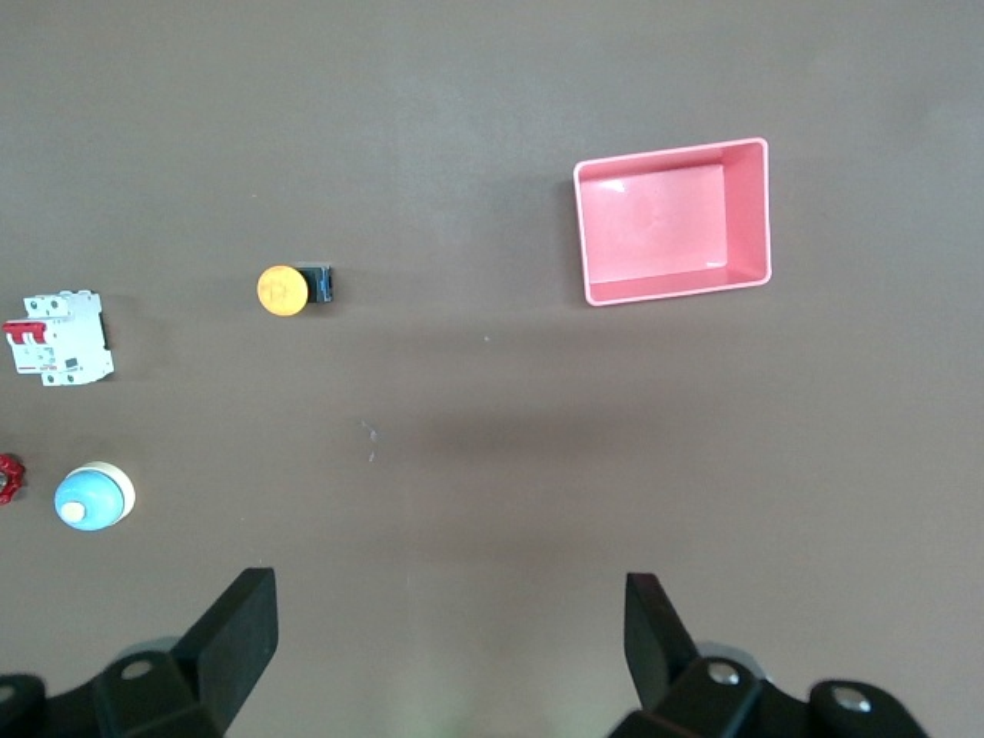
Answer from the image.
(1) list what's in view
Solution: Pink bin, yellow-topped part, white breaker with red switch, blue and white bottle-like item, red knob-like part at the edge, black gripper jaws
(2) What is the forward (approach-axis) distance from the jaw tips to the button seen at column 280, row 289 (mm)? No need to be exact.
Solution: 308
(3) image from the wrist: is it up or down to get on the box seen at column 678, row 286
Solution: up
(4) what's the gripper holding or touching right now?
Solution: Nothing, the jaws are open and empty.
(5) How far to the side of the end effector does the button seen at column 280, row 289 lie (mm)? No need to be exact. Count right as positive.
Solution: -152
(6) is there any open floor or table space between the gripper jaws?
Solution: Yes, the surface between the jaws is clear.
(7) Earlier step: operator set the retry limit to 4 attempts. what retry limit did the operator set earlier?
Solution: The retry limit was set to 4 attempts.
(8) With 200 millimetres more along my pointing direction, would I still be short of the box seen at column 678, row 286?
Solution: Yes
